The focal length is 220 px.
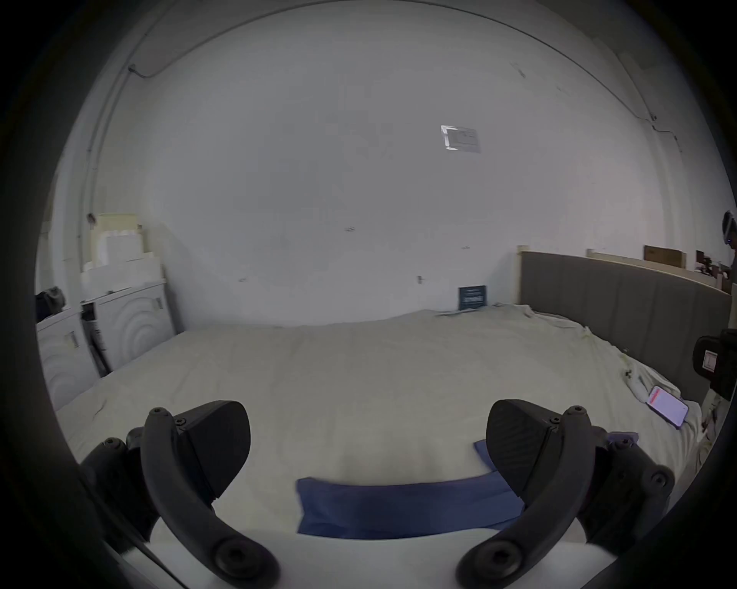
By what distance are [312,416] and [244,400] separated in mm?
207

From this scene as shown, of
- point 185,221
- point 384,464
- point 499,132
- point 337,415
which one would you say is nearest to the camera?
point 384,464

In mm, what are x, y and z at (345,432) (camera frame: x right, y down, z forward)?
(-48, 283, 388)

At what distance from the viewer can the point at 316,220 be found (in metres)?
1.048

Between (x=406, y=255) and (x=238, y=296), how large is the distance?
977 millimetres

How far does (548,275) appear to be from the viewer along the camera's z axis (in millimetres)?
780

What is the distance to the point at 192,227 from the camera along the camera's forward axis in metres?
1.025

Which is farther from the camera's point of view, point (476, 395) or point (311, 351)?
point (311, 351)

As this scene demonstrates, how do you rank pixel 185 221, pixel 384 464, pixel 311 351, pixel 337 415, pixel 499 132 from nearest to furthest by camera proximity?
pixel 384 464
pixel 337 415
pixel 311 351
pixel 499 132
pixel 185 221

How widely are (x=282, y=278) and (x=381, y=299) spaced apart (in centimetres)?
54.5

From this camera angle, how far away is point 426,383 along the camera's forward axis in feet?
1.734

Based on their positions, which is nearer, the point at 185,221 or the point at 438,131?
the point at 438,131

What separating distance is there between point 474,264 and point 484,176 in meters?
0.515

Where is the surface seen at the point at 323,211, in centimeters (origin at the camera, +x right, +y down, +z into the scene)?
(-23.1, -42.4, 104.0)

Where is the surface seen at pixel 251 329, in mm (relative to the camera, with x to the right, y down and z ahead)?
(-626, 183, 1038)

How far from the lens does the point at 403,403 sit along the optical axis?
0.468 meters

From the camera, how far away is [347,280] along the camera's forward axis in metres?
1.117

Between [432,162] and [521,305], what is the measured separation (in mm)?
906

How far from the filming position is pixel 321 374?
614 millimetres

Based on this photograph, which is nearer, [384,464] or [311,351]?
[384,464]

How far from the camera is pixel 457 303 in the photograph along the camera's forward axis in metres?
1.151

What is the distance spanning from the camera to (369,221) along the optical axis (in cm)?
105.5

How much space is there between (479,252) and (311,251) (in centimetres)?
90.7
